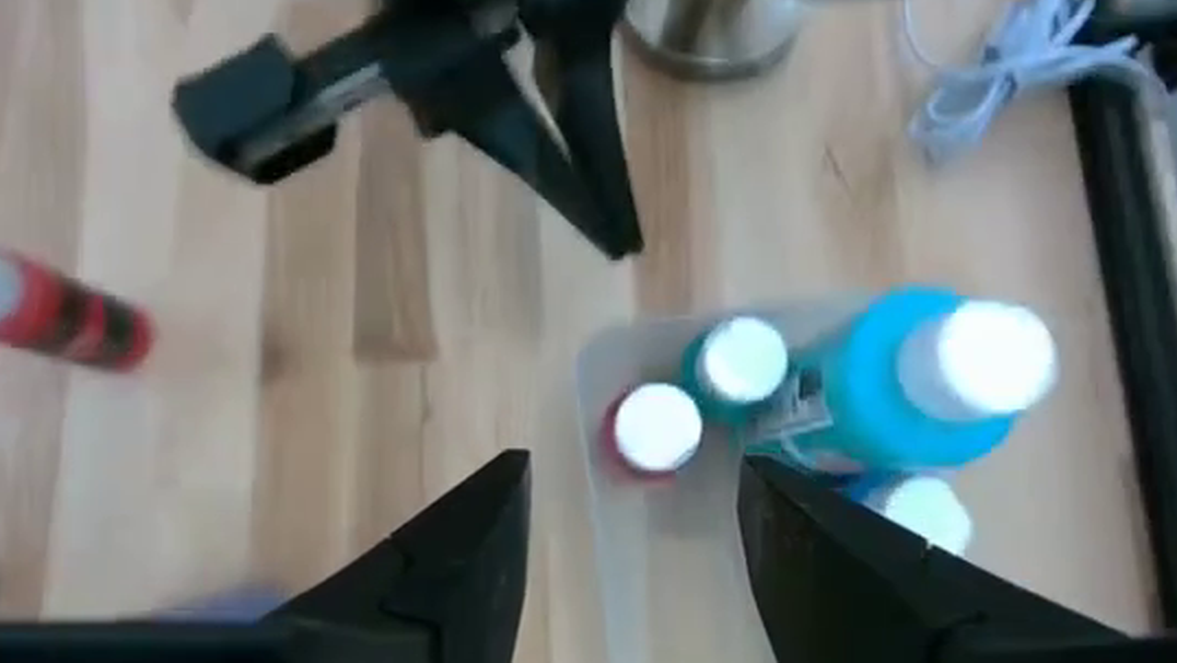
Width-wise, the light-blue bottle at <909, 390> comes in at 48mm.
The real-world length of the light-blue bottle at <909, 390> comes to approximately 76mm.
Looking through the camera, the white cap at <976, 359> is about 161mm away.
The straight-line distance between the white cap at <976, 359> and the light-blue bottle at <909, 390> is 22mm.
The depth of the light-blue bottle at <909, 390> is 181mm.
